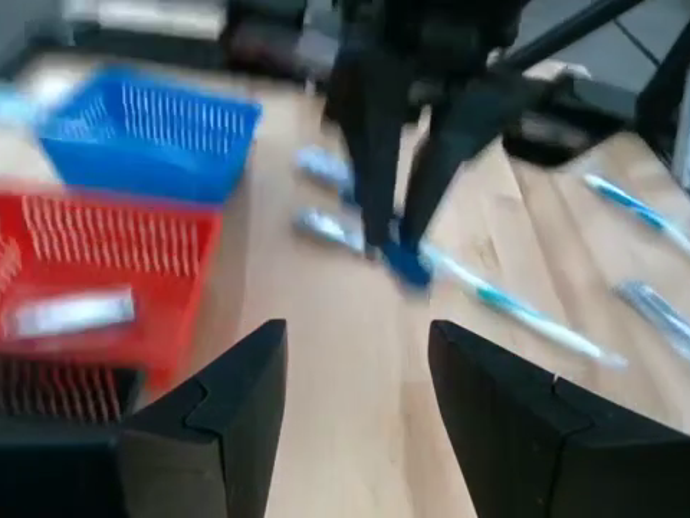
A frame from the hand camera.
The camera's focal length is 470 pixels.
In which direction, right or left, would the red basket at <42, 245> travel across the frame if it were brought toward the middle?
right

To move the red basket at <42, 245> farther from the frame's centre, would a left or right pan of the camera help?
right

With 12 o'clock as straight ahead, which is closer to the direction of the blue basket at <134, 115> for a viewer in front of the camera looking back at it: 3 o'clock or 9 o'clock?
3 o'clock

After a pan to centre the blue basket at <134, 115> that goes twice as far as needed, on which side of centre does the blue basket at <134, 115> end up, right or left?
right

